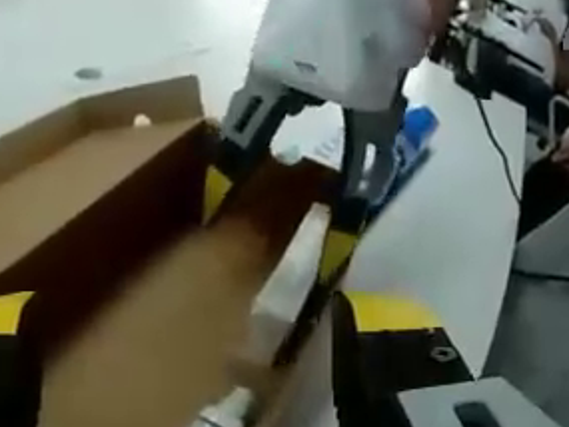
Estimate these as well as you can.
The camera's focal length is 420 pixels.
- distance from point (90,324) to the small white printed carton at (290,280): 14.1 cm
- the small white printed carton at (290,280) depth value: 26.8 cm
- point (332,176) distance from lens: 33.8 cm
- point (90,324) minus point (72,220) depth: 3.9 cm
- more distant: the open cardboard shoe box at (118,342) or point (446,278): point (446,278)
- point (234,36) distance to camera: 76.7 cm
- point (362,60) distance to camera: 17.0 cm
